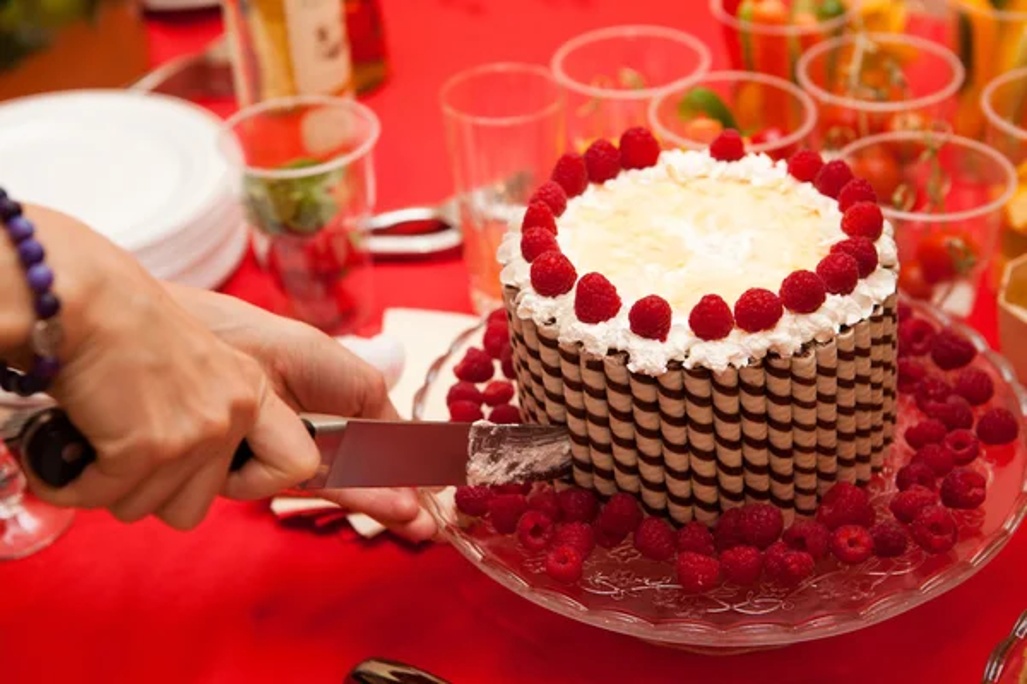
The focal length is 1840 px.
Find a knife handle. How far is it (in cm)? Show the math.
Pixel: (77, 450)
Edges: (23, 447), (314, 433)
Span in the image = √((314 - 23)² + (447 - 433)²) = 291 px
Physical span ≈ 11.3 cm
Distance from the camera = focal length · physical span / span in the image = 1840 · 11.3 / 291 = 71.5 cm
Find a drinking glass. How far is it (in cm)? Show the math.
Pixel: (498, 156)
Edges: (476, 310), (512, 64)
Span in the image = √((512 - 476)² + (310 - 64)²) = 249 px
Physical span ≈ 14.6 cm
Distance from the camera = focal length · physical span / span in the image = 1840 · 14.6 / 249 = 107.9 cm
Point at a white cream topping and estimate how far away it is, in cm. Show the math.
Pixel: (697, 257)
Edges: (502, 260), (896, 250)
Span in the image = √((896 - 502)² + (260 - 250)²) = 394 px
Physical span ≈ 18.4 cm
Distance from the camera = focal length · physical span / span in the image = 1840 · 18.4 / 394 = 85.9 cm
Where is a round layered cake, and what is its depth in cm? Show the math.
Pixel: (706, 324)
Edges: (517, 224), (890, 423)
Span in the image = √((890 - 517)² + (423 - 224)²) = 423 px
Physical span ≈ 19.0 cm
Distance from the camera = focal length · physical span / span in the image = 1840 · 19.0 / 423 = 82.6 cm
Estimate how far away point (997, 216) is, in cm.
98.1
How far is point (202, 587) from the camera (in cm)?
90.0
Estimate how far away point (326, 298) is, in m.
1.072
